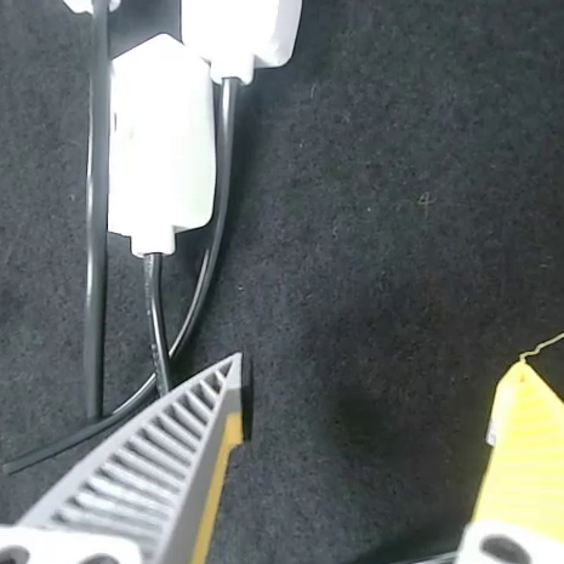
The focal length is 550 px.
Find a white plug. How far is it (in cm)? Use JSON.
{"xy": [240, 35], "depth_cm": 14.5}
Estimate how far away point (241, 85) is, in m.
0.159
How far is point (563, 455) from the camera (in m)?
0.100
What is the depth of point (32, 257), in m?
0.175
